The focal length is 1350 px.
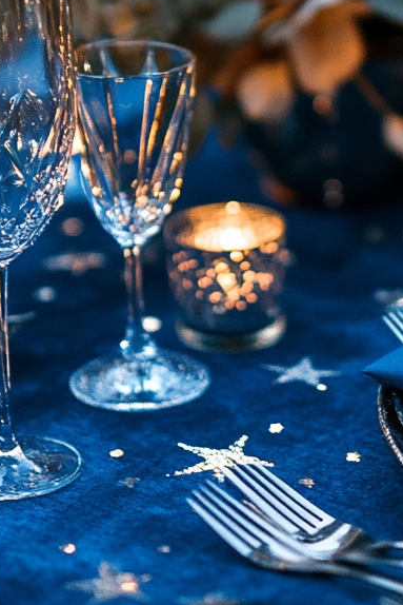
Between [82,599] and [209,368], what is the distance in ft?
0.84

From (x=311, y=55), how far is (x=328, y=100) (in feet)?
0.21

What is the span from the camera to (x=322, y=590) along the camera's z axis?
0.66 m

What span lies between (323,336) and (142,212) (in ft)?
0.55

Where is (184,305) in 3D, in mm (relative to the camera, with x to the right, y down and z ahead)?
(-11, 2, 920)

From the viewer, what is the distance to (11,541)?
0.71 meters

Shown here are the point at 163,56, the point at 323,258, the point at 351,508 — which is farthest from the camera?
the point at 323,258

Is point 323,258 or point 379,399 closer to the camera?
point 379,399

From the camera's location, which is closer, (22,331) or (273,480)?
(273,480)

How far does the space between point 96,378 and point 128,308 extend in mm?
59

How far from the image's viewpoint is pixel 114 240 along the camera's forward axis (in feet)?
3.64

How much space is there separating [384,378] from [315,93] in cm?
38

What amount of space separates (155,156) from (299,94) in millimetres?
282

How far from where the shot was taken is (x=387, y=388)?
0.78 meters

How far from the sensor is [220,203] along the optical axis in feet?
3.52

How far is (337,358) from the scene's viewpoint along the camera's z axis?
0.89 m

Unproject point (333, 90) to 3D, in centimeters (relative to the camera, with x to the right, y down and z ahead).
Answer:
(10, -17, 105)

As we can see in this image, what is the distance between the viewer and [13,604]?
26.3 inches

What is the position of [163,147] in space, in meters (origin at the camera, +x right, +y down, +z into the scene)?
(-0.02, -0.10, 0.83)

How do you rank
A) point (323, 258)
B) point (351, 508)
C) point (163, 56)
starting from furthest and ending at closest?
1. point (323, 258)
2. point (163, 56)
3. point (351, 508)

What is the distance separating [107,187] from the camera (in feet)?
2.73

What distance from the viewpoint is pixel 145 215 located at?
846 mm
